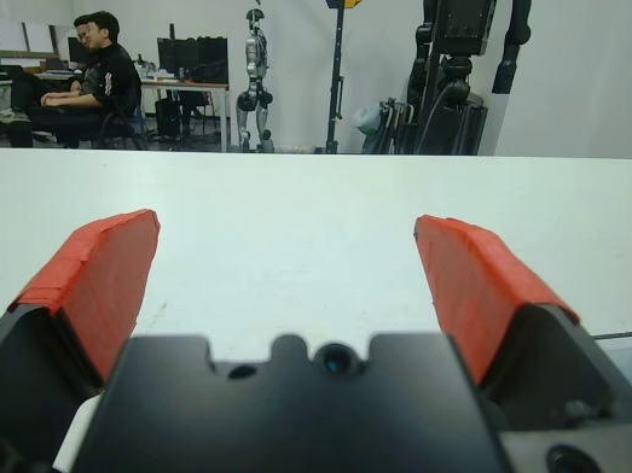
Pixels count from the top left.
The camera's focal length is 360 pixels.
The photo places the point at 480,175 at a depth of 2.2ft.
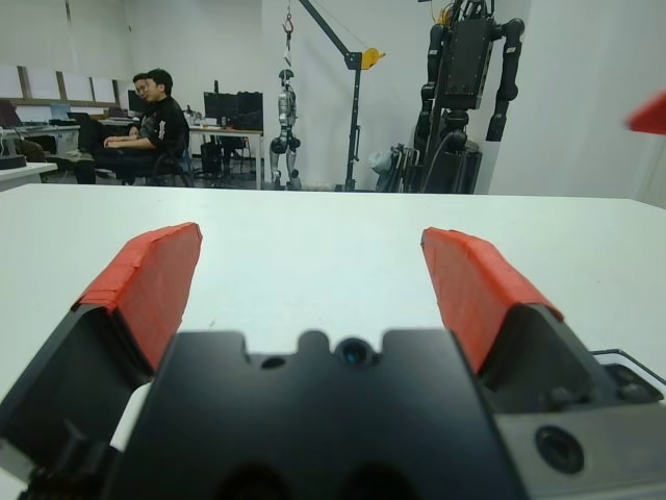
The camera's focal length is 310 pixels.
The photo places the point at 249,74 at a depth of 11.9ft.
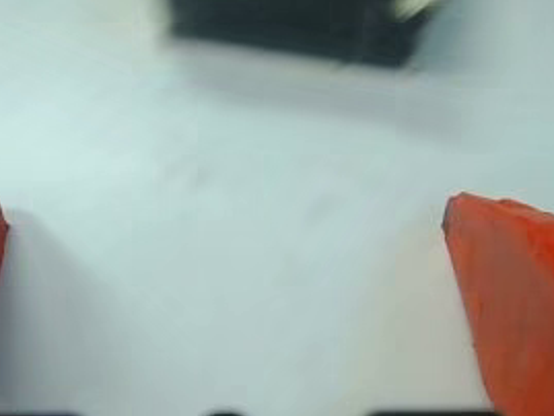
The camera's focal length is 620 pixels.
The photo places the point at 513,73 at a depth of 0.5ft.
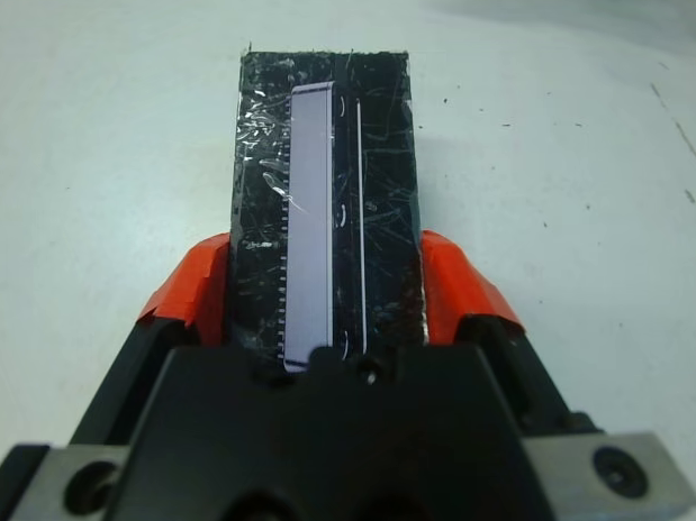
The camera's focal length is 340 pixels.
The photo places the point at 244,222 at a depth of 0.4ft.
